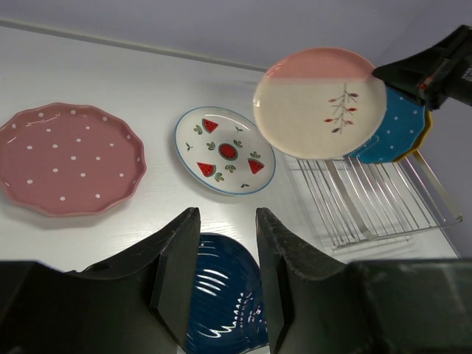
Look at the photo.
**Determine whether the cream-and-pink plate @ <320, 101> is within 900 mm of the end-effector fingertips. Answer in JSON.**
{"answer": true}

**How far back from the lens is the dark blue plate @ <226, 322>? Use millimeters. Answer in JSON.**
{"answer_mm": 364}

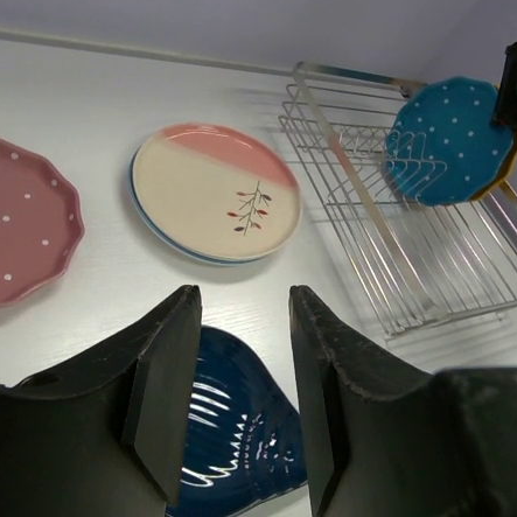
**Determine whether the cream-and-pink plate @ <212, 190> is within 990 mm of the end-effector fingertips. Answer in JSON.**
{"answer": true}

**How far back from the lens is the dark blue plate @ <243, 461>? Use millimeters. Answer in JSON.**
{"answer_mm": 374}

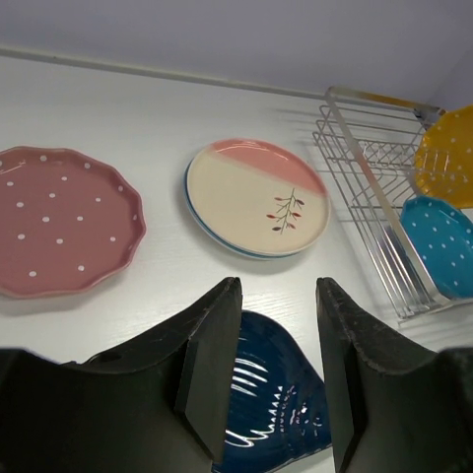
**Determine whether the cream-and-pink plate @ <255, 197> is within 170 mm of the end-effector fingertips. Answer in JSON.**
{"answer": false}

**How far back from the lens is the dark blue plate @ <277, 426>? Use millimeters. Answer in JSON.**
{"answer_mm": 373}

